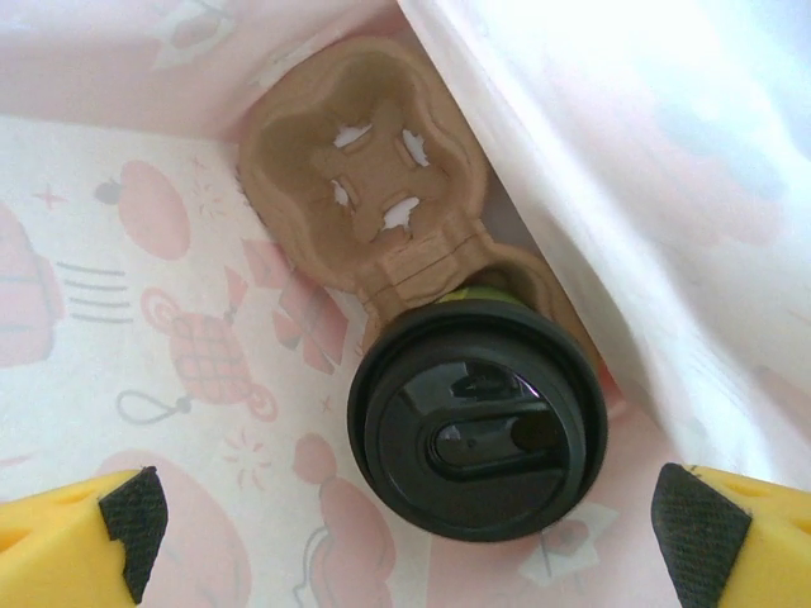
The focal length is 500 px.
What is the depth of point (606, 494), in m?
0.181
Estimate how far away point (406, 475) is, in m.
0.168
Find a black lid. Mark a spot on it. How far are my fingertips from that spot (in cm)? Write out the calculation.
Where the fingertips would meet: pixel (407, 493), depth ≈ 9.3 cm
Black lid: pixel (477, 411), depth ≈ 15.7 cm
Ahead = object depth - fingertip depth = 15.7 - 9.3 = 6.4 cm
Right of the fingertips ≈ 2.3 cm
Down from the fingertips ≈ -0.2 cm
Distance = √(ahead² + right² + down²) = √(6.4² + 2.3² + (-0.2)²) = 6.8 cm
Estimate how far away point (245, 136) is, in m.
0.236
